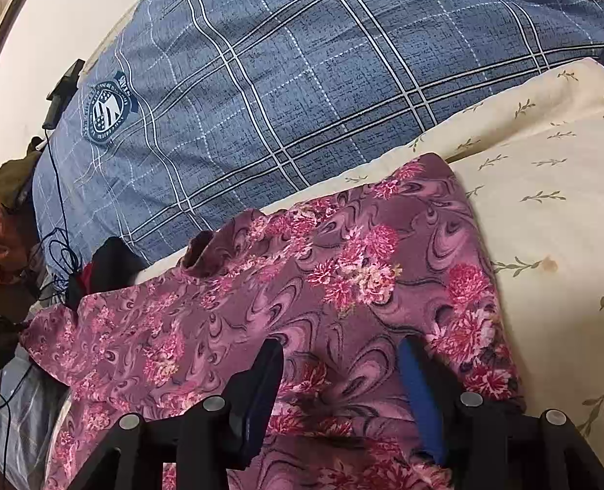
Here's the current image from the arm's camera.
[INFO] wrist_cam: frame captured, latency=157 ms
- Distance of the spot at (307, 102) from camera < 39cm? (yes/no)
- yes
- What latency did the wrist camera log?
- 157 ms
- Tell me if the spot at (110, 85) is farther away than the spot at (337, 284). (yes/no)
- yes
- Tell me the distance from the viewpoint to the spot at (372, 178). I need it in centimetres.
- I'd say 28cm.
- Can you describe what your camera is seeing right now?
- A purple garment or cloth with pink flowers and swirls is spread out in front of my black gripper. Behind it is a large blue plaid item with a round emblem, and the surface around it is covered in cream fabric with small leafy sprigs. Some dark cables and other items are bunched up on the left.
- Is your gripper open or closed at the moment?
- It's open.
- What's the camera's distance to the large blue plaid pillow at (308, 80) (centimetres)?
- That's 29cm.
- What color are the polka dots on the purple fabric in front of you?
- No polka dots; it has pink flowers and swirls.
